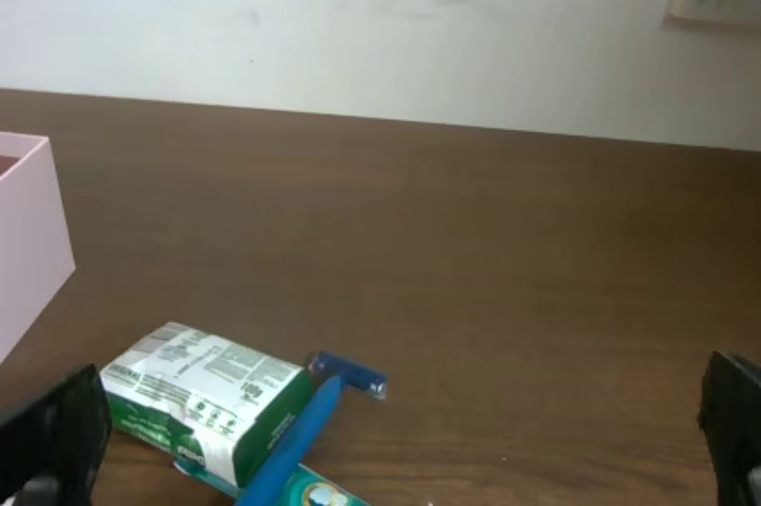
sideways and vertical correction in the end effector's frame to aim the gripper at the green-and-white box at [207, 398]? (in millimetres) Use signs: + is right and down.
[-76, 116]
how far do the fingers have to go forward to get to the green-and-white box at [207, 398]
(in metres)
0.115
